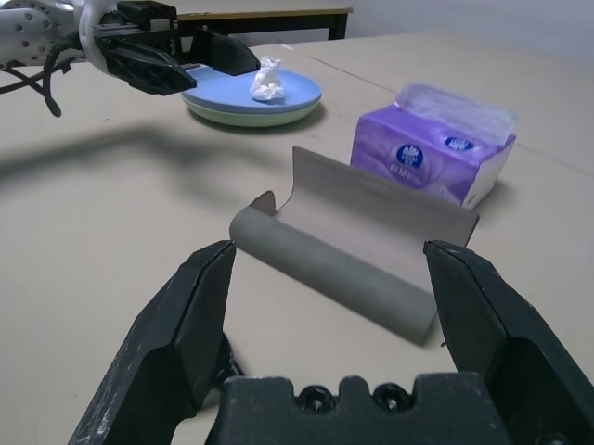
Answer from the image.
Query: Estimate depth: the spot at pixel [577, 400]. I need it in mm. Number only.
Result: 63
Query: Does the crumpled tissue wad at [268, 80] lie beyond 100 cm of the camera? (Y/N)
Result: N
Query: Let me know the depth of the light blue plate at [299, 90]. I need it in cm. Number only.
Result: 53.3
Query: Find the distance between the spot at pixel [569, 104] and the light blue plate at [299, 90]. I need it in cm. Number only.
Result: 48.7
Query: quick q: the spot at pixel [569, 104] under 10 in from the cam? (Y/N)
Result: N
